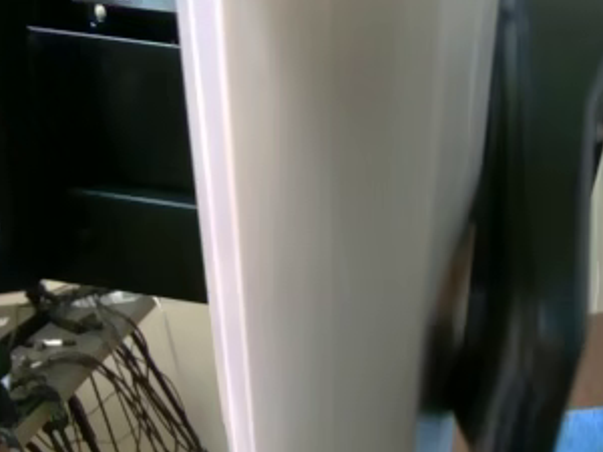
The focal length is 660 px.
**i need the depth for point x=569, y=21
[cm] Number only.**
8.4

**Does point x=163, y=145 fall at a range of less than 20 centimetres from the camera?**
Yes.

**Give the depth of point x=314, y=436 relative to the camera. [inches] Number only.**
2.3

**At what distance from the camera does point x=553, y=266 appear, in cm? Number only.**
6.0

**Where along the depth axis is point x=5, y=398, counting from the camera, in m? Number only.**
1.033

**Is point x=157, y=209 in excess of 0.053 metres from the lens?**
Yes.

